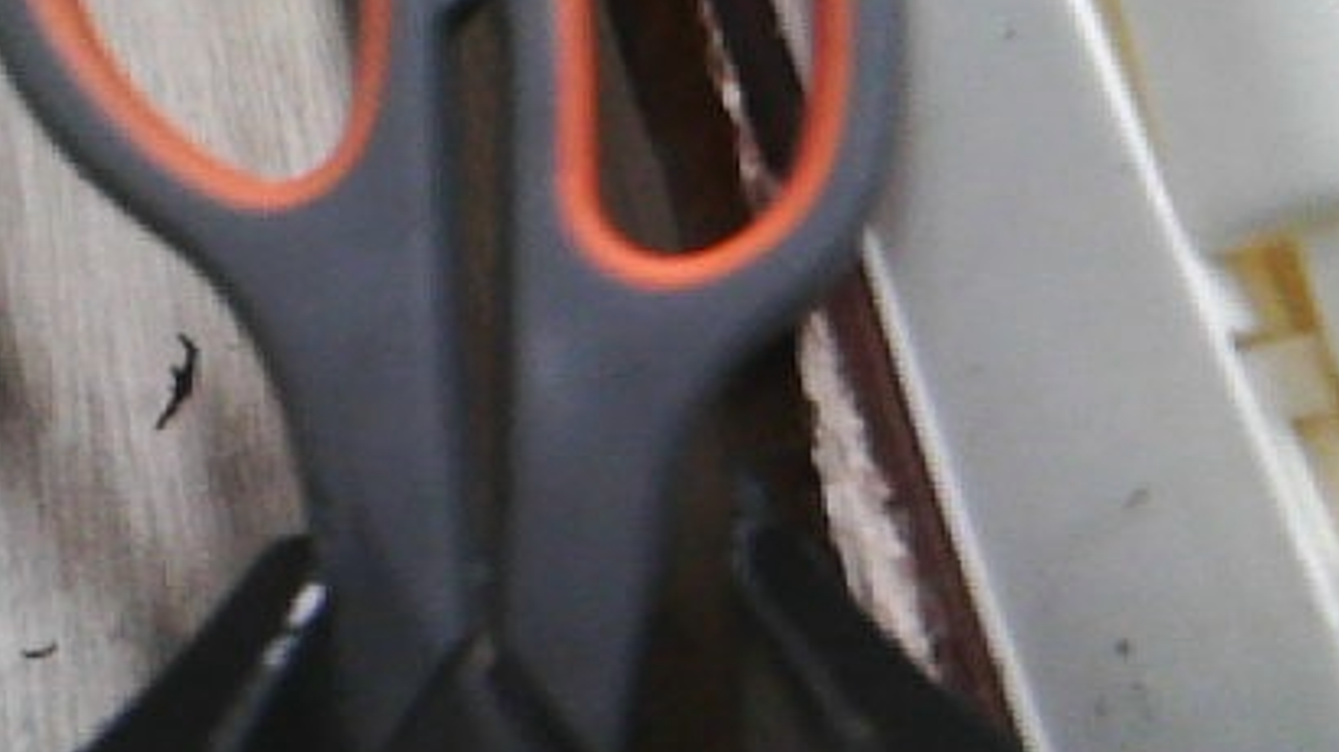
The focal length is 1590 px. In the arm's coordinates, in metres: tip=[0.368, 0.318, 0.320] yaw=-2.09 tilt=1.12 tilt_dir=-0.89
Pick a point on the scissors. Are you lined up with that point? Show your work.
Scissors: at (392, 652)
Spot straight below the gripper: (569, 646)
Offset right in the picture ~ -0.016 m
Offset up in the picture ~ -0.004 m
Picture right, in the arm's axes = (cos(yaw), sin(yaw)) = (cos(-2.09), sin(-2.09)) = (-0.496, -0.868)
Picture up, in the arm's axes = (-sin(yaw), cos(yaw)) = (0.868, -0.496)
Move = offset right * picture right + offset up * picture up = -0.016 * (-0.496, -0.868) + (-0.004) * (0.868, -0.496) = (0.004, 0.016) m
Target = tip + move = (0.368, 0.318) + (0.004, 0.016) = (0.372, 0.334) m
Distance to move = sqrt(0.004**2 + 0.016**2) = 0.016 m
Lined up (within 0.02 m)? 0.016 < 0.02, so yes
